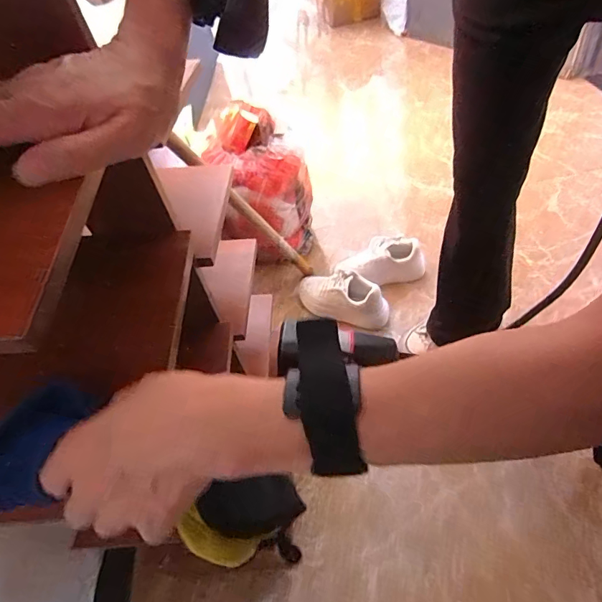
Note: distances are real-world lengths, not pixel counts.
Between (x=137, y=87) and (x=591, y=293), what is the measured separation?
1.029 meters

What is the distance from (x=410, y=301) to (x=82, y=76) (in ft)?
2.908

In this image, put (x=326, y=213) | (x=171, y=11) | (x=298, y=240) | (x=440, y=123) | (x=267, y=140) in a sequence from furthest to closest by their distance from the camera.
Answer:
1. (x=440, y=123)
2. (x=326, y=213)
3. (x=298, y=240)
4. (x=267, y=140)
5. (x=171, y=11)

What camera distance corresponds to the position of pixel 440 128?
1.462 metres

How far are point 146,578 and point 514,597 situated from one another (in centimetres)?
60.7

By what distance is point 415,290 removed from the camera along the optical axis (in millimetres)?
1033

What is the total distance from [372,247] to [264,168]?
1.035ft

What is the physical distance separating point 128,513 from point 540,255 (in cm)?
109.5

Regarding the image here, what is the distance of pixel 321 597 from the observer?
679mm

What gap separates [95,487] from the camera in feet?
0.745

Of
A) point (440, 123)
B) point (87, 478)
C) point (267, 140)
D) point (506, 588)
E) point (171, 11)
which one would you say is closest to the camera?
point (87, 478)

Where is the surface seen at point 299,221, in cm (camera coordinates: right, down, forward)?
(0.2, -21.1, 111.6)

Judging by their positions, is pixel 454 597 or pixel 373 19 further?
pixel 373 19

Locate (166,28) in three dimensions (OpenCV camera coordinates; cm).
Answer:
(-7.7, -15.9, 25.3)

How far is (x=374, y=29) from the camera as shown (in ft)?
7.745

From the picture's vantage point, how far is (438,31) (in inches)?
83.89

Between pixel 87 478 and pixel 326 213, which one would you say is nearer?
pixel 87 478

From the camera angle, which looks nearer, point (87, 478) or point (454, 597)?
point (87, 478)

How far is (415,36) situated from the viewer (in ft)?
7.166

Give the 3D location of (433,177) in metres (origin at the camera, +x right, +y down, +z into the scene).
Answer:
(0.437, -0.402, 1.327)

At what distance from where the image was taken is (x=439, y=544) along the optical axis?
0.694 meters

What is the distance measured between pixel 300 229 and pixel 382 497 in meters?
0.681

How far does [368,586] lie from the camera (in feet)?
2.219
